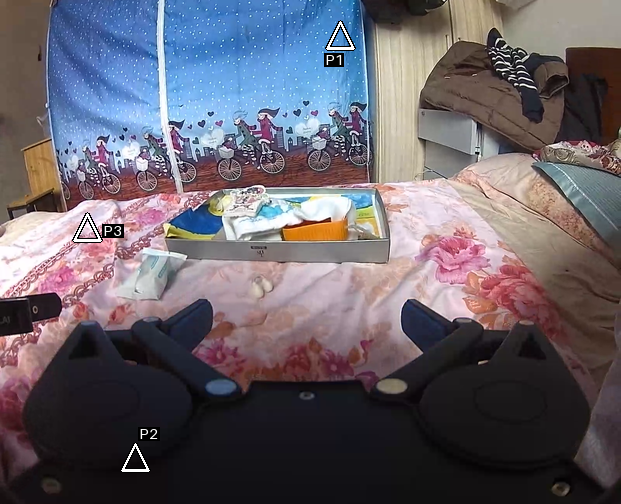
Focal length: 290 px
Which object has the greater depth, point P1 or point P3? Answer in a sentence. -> Of point P1 and point P3, the one with the larger depth is point P1.
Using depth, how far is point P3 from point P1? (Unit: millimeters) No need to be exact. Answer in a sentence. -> distance from point P3 to point P1 is roughly 1090 millimetres
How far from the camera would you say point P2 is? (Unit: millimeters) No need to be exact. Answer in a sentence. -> From the lens, point P2 is about 32 millimetres away.
